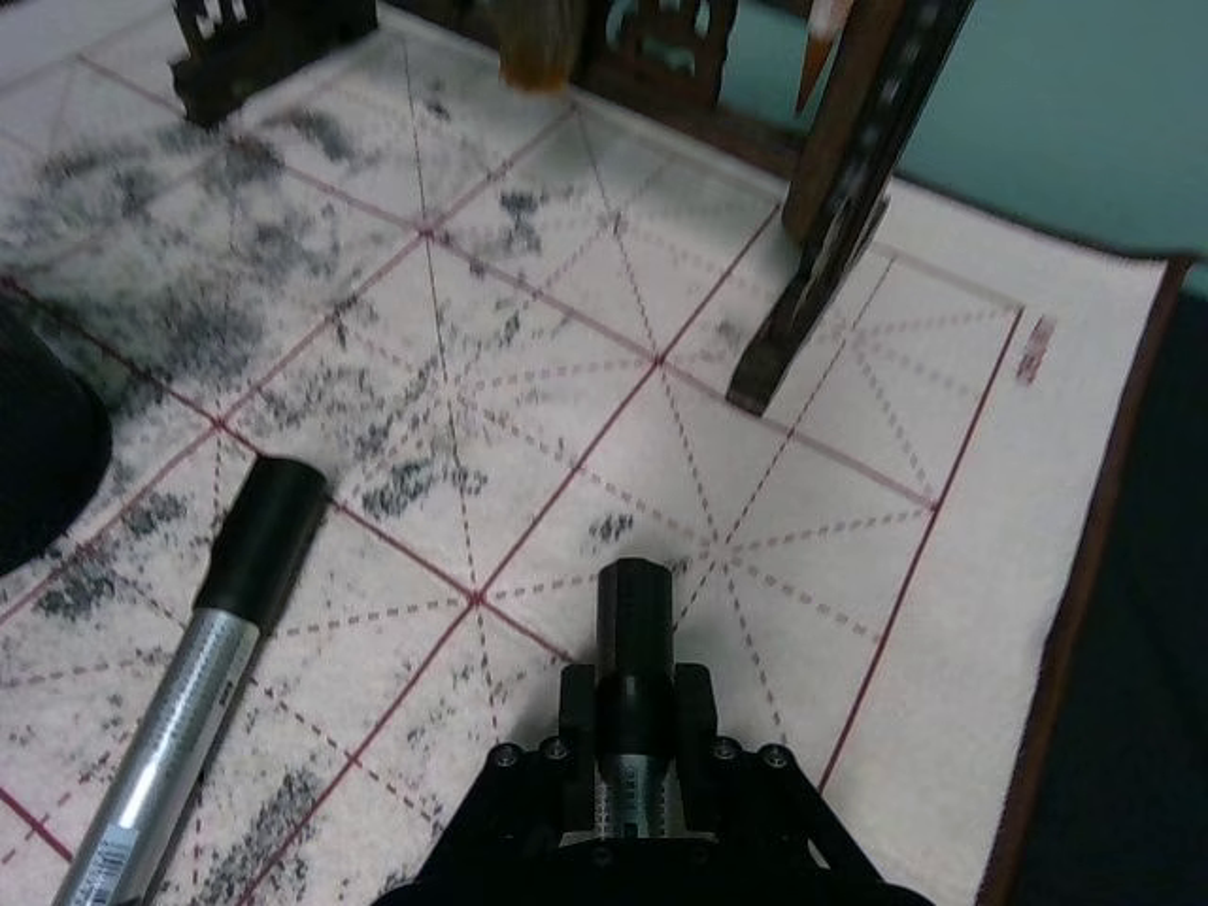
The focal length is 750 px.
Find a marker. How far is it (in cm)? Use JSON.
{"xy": [189, 701], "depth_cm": 17.2}
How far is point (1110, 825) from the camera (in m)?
0.180
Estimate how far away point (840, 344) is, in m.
0.258
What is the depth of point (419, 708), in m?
0.188
